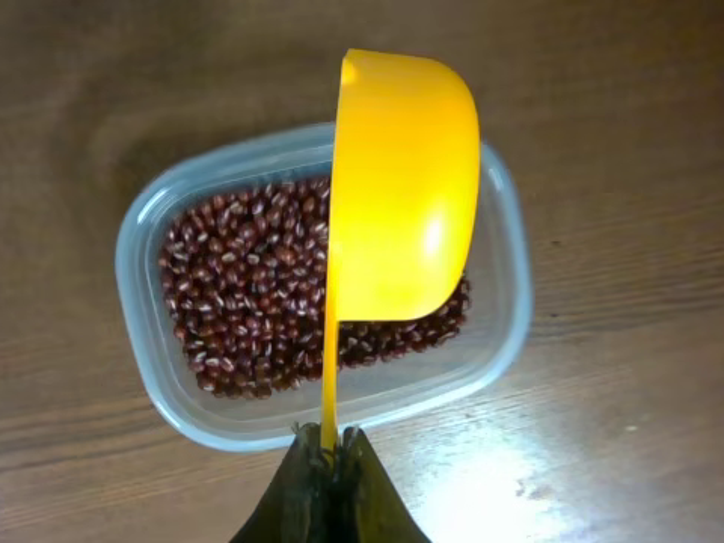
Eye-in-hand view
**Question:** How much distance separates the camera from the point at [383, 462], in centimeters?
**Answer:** The camera is 28.1 cm from the point at [383, 462].

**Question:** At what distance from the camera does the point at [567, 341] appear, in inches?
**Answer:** About 11.7 in.

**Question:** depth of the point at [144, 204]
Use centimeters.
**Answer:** Estimated at 17.4 cm.

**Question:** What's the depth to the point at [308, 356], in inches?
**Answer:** The depth is 8.8 in.

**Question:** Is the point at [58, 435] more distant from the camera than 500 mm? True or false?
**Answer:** False.

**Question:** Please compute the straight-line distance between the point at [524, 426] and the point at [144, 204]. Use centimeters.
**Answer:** 24.5 cm

